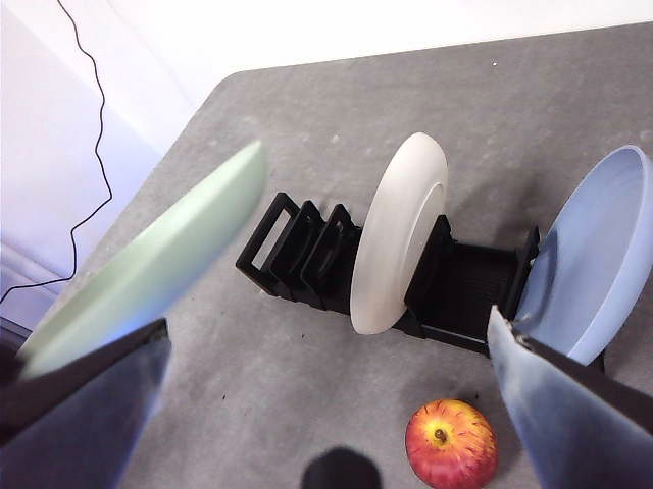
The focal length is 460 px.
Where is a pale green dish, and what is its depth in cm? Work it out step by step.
Position in the image: (130, 292)
Opposite edges: (128, 245), (176, 298)
Size in the image = sqrt((176 - 128)**2 + (298 - 245)**2) = 72 px
Physical size ~ 3.2 cm
Depth = focal length * physical size / size in the image = 460 * 3.2 / 72 = 20.4 cm
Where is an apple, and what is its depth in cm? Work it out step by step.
Position in the image: (452, 453)
Opposite edges: (405, 444), (496, 444)
Size in the image = 496 - 405 = 91 px
Physical size ~ 7.2 cm
Depth = focal length * physical size / size in the image = 460 * 7.2 / 91 = 36.4 cm
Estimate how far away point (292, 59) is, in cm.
94.3
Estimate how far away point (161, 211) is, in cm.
86.7
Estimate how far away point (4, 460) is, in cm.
6.8
